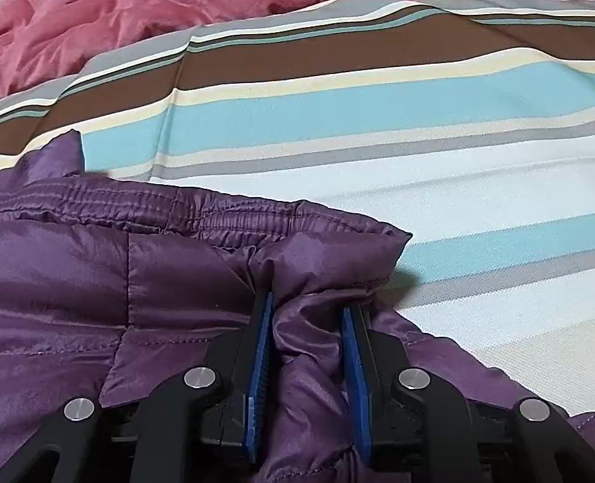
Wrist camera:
[request] If I drew a straight line from pixel (543,9) to pixel (299,62), how long would it be, in meters? Number only.
[reply] 0.207
[request] How much distance separates the camera from pixel (558,273), in meters? Number only.
[reply] 0.124
[request] Is pixel (514,78) nearer to the camera than pixel (15,293), or the other way round?
[reply] pixel (15,293)
